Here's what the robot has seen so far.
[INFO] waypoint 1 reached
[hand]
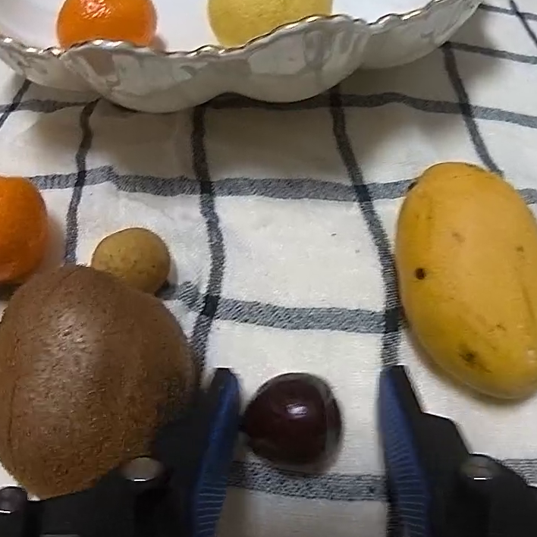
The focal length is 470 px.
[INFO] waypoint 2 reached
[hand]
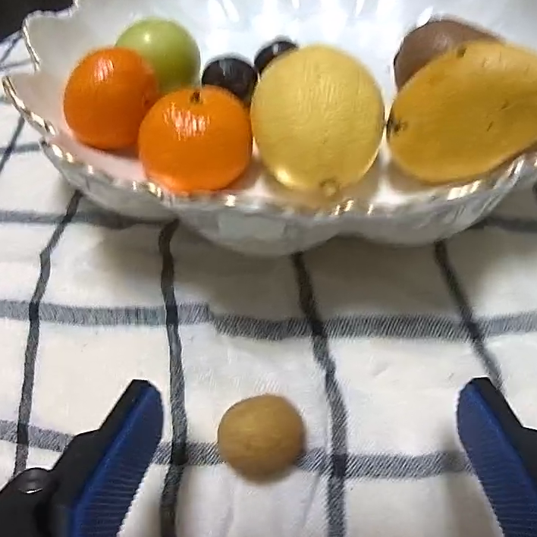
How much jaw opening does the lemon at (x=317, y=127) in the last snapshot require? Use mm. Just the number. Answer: 53
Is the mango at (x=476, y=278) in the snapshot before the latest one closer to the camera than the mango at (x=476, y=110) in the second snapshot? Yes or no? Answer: Yes
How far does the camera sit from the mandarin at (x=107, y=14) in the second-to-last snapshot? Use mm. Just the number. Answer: 170
